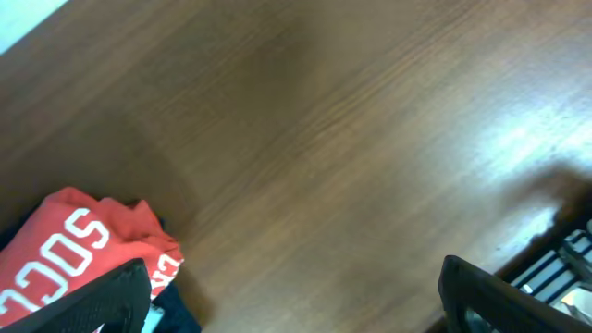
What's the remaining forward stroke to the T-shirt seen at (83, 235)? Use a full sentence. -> Along the gripper's pointing direction, the T-shirt lies ahead of the fingertips by 7.8 inches.
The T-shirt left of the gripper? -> yes
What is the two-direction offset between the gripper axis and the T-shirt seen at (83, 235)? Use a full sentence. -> To line the gripper up with the T-shirt seen at (83, 235) in its own frame, it should move 9.6 inches to the left and 5.8 inches down.
